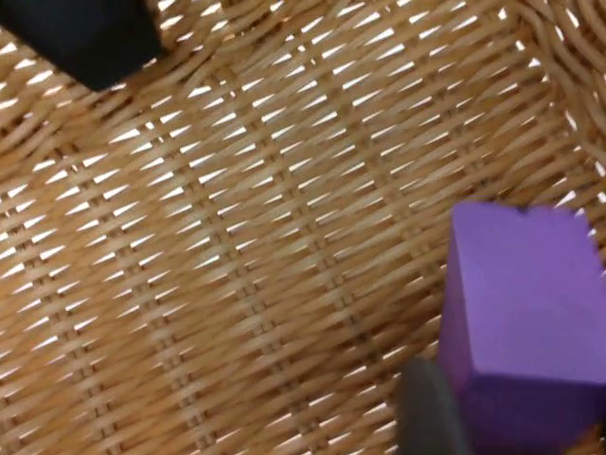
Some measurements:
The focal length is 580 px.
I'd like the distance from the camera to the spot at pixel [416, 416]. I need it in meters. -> 0.092 meters
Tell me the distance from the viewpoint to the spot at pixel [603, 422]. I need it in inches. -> 4.8 inches
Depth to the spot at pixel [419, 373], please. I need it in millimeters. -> 108 millimeters
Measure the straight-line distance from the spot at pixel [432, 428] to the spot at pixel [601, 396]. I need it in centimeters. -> 5.2 centimeters
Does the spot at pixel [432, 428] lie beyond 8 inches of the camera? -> no
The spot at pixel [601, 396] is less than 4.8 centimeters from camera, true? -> no
